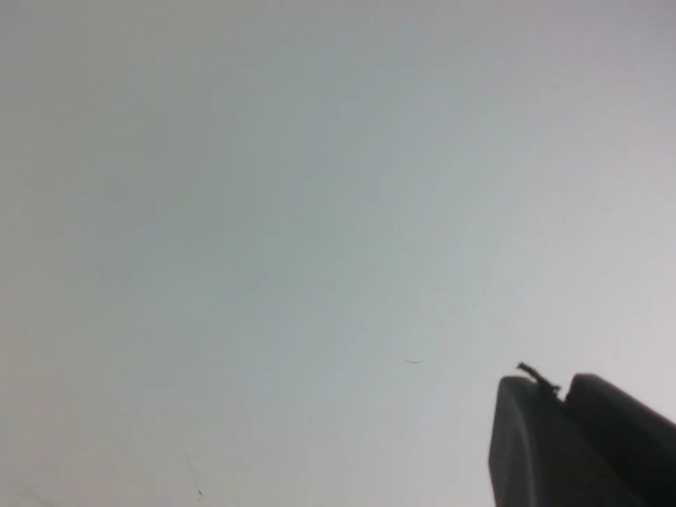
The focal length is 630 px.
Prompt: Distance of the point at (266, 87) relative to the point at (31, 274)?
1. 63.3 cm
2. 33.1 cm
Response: 2

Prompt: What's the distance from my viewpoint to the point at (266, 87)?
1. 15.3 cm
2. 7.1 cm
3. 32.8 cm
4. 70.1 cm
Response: 4

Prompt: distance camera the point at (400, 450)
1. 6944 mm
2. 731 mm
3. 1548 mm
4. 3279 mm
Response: 2

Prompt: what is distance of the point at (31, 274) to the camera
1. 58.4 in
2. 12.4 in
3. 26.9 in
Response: 3

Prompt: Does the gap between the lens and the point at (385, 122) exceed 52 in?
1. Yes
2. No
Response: 2

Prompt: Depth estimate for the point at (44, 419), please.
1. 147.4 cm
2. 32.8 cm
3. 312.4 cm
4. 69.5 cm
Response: 4

